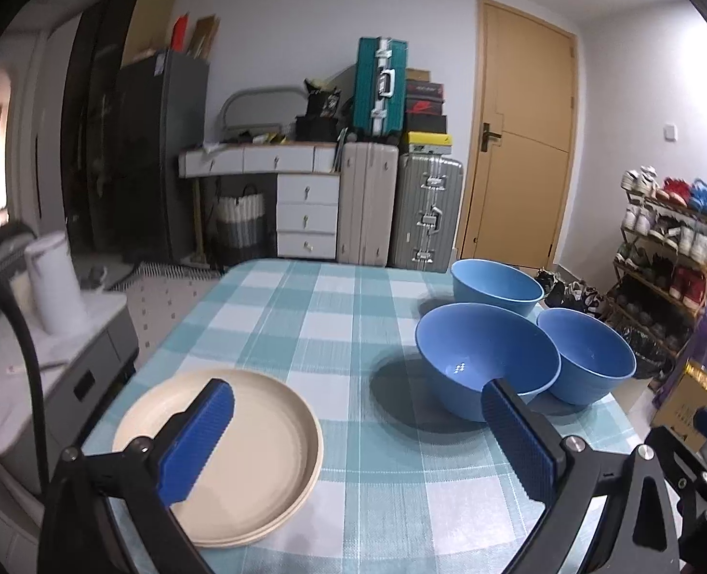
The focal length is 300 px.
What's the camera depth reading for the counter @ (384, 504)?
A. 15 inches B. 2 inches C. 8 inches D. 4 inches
C.
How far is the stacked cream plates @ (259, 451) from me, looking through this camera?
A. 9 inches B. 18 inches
A.
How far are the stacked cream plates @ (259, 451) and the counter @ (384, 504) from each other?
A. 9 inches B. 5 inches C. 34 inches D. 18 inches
B.
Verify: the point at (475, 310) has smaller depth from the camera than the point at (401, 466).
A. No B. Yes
A.
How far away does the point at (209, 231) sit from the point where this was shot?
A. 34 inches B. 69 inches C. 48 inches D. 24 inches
B.
